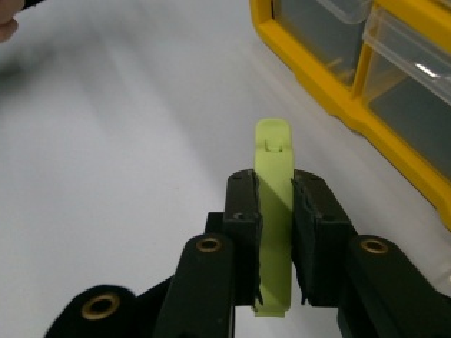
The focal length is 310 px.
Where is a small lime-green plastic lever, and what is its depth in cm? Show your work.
Pixel: (274, 159)
Endpoints: (274, 119), (274, 315)
Size in pixels = 315 - 119 = 196 px
Actual size ≈ 5.6 cm
Distance = focal length · actual size / size in pixels = 310 · 5.6 / 196 = 8.9 cm
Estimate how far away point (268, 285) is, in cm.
8.5
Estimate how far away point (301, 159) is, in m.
0.25
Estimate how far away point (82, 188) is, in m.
0.27
